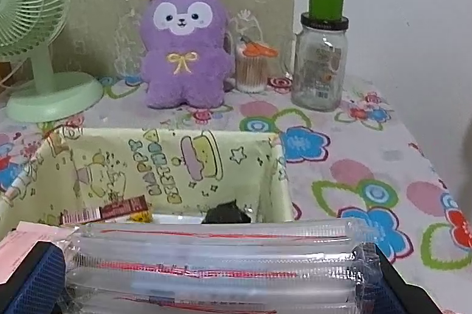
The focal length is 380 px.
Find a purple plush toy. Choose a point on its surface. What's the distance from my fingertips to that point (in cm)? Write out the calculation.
Where the fingertips would meet: pixel (208, 246), depth ≈ 12.9 cm
Purple plush toy: pixel (186, 49), depth ≈ 53.8 cm
Ahead = object depth - fingertip depth = 53.8 - 12.9 = 40.9 cm
Right of the fingertips ≈ -2.9 cm
Down from the fingertips ≈ -17.4 cm
Distance = sqrt(ahead^2 + right^2 + down^2) = sqrt(40.9^2 + (-2.9)^2 + (-17.4)^2) = 44.5 cm
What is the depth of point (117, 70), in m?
0.692
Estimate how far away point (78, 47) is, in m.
0.671
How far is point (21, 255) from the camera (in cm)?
13.5
